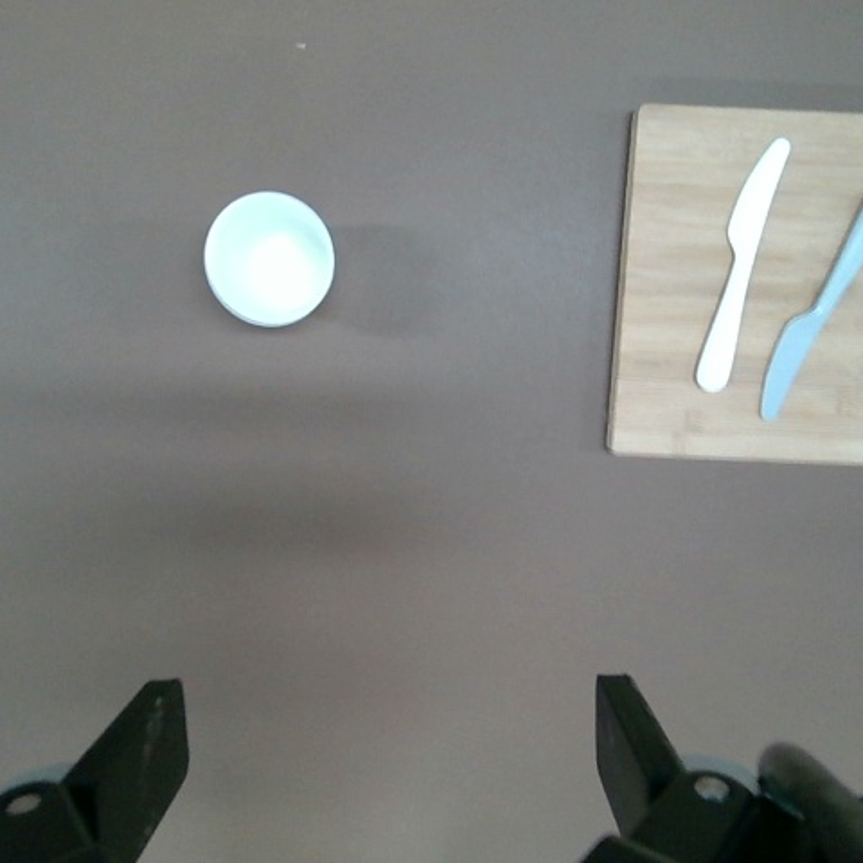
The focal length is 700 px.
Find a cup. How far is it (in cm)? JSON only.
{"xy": [270, 258], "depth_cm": 43.6}
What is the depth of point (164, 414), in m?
0.50
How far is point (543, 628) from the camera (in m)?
0.53
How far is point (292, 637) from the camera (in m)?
0.53
